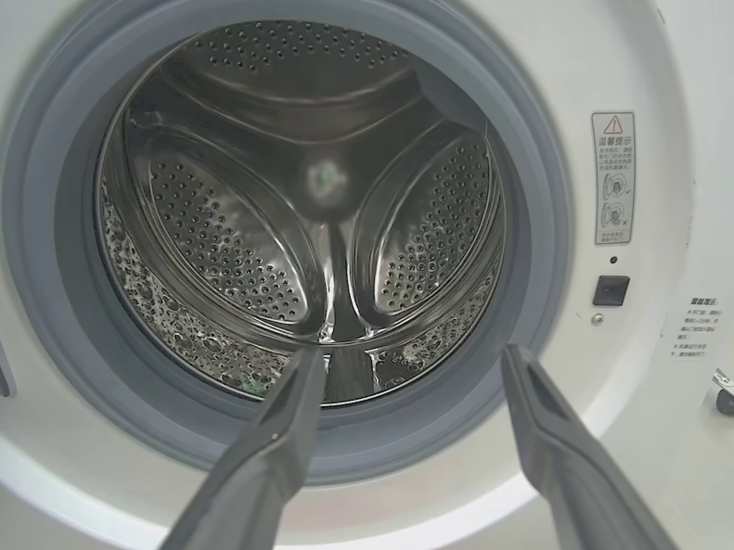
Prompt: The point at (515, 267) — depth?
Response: 29.2 cm

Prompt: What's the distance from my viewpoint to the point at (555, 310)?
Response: 29.3 cm

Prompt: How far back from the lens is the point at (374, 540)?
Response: 35.7 cm

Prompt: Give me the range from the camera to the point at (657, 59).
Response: 23.5 cm

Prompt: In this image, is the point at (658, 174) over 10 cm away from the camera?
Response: yes

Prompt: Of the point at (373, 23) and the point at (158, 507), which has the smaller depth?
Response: the point at (373, 23)

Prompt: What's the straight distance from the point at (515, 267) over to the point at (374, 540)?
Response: 25.1 cm

